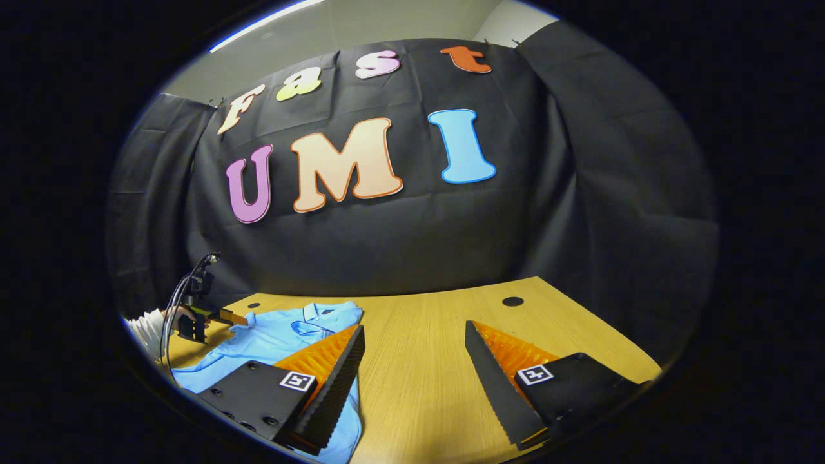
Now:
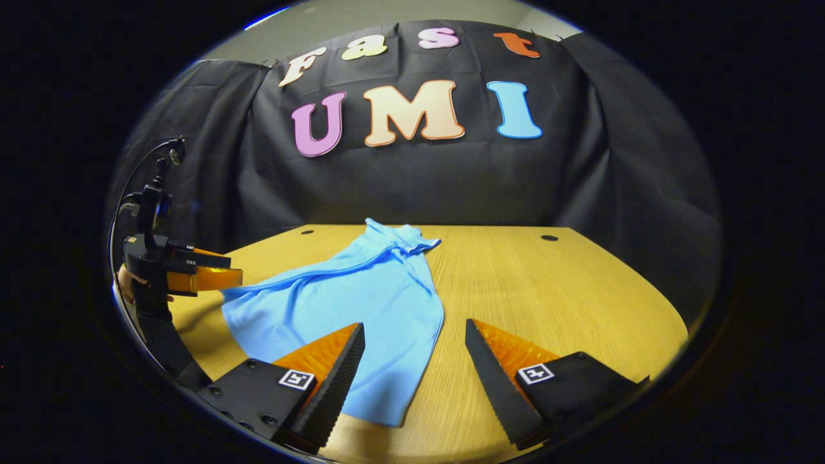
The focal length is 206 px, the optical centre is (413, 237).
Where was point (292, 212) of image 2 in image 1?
[241, 280]
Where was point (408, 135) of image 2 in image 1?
[339, 196]
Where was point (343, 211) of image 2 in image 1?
[286, 284]
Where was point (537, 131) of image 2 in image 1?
[490, 169]
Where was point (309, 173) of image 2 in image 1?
[247, 242]
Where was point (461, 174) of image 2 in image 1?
[402, 237]
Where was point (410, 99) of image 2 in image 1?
[339, 148]
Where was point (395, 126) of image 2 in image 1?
[324, 185]
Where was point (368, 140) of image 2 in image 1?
[297, 205]
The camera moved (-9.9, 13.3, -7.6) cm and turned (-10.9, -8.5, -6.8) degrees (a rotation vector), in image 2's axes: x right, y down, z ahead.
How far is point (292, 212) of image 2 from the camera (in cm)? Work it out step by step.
Match in image 1: (241, 280)
Lens distortion: too large to triangulate
Estimated depth ~ 83.9 cm
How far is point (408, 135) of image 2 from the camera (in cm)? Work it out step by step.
Match in image 1: (339, 196)
Lens distortion: too large to triangulate
Estimated depth ~ 65.6 cm
